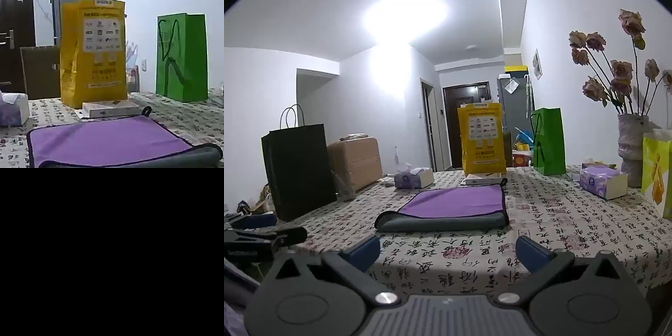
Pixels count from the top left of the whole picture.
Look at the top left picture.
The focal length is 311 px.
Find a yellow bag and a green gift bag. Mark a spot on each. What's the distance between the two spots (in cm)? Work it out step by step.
Yellow bag: pixel (94, 52), depth ≈ 83.9 cm
Green gift bag: pixel (181, 56), depth ≈ 87.8 cm
Offset across the image ≈ 27.0 cm
Depth offset = 87.8 - 83.9 = 3.9 cm
Distance = sqrt(offset across the image^2 + depth offset^2) = sqrt(27.0^2 + 3.9^2) = 27.3 cm
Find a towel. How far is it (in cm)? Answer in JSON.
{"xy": [114, 151], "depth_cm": 53.6}
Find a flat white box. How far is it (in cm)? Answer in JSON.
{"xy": [110, 109], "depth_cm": 77.0}
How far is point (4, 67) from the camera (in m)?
4.99
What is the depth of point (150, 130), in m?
0.64
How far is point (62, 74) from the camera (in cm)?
94.7
